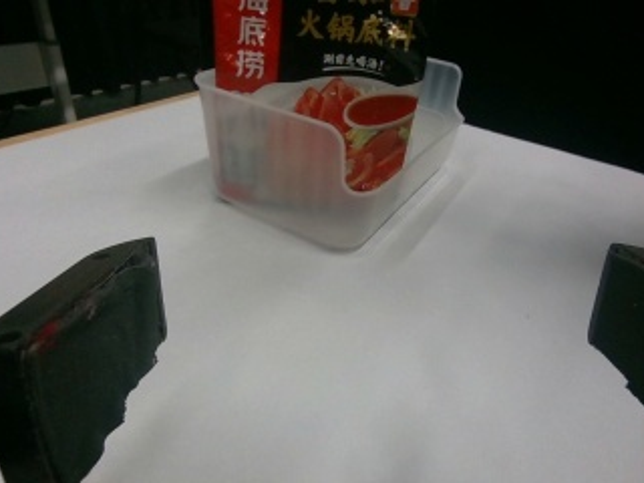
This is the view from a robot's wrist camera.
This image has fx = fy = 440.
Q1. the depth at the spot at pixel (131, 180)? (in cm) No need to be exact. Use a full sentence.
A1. The range from the camera to the spot at pixel (131, 180) is 36 cm.

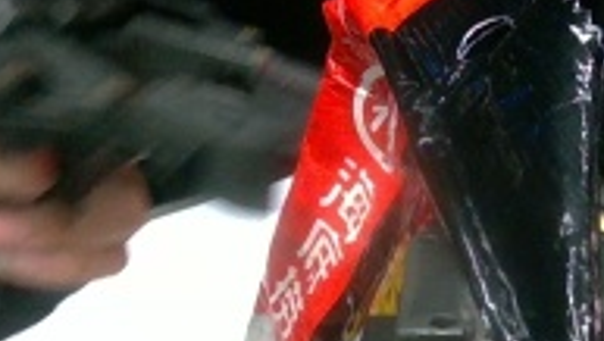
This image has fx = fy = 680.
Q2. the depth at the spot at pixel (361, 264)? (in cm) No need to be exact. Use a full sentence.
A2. The range from the camera to the spot at pixel (361, 264) is 12 cm.

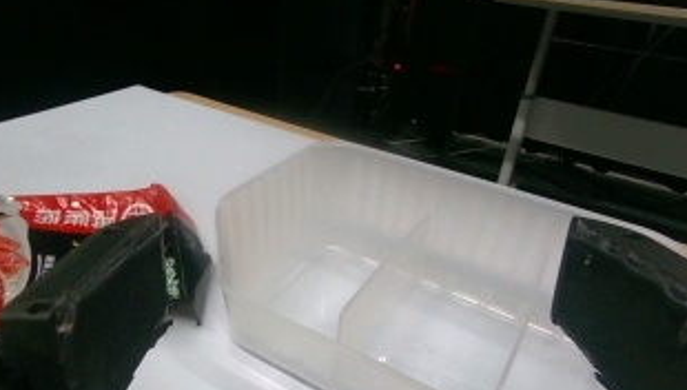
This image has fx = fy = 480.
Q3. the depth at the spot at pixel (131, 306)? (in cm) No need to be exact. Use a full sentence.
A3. The range from the camera to the spot at pixel (131, 306) is 8 cm.

